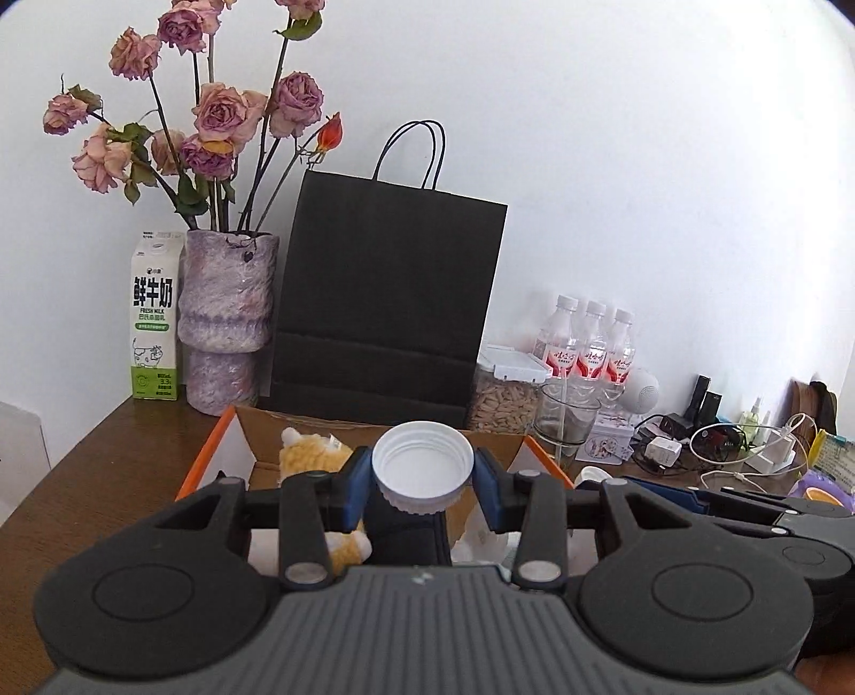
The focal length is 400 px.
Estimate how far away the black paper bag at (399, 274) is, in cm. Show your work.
Actual span ~ 25.0 cm
Edges: (287, 252), (490, 292)
Span in pixels = sqrt((490 - 287)**2 + (292 - 252)**2) = 207 px
Distance = focal length * actual span / span in pixels = 400 * 25.0 / 207 = 48.3 cm
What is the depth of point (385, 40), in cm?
46.5
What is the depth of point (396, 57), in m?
0.48
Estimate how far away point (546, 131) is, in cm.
54.2
